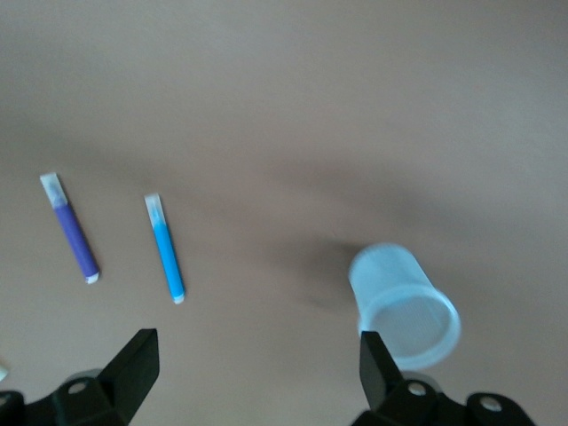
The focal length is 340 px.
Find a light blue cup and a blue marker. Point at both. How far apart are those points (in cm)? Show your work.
Light blue cup: pixel (375, 270), depth: about 35.6 cm
Blue marker: pixel (153, 200), depth: about 38.0 cm
Offset across the image: about 25.2 cm
Depth offset = 38.0 - 35.6 = 2.4 cm
Straight-line distance = sqrt(offset across the image^2 + depth offset^2) = sqrt(25.2^2 + 2.4^2) = 25.3 cm
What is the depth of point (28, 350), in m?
0.462
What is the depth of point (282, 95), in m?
0.340
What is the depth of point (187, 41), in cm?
32.5
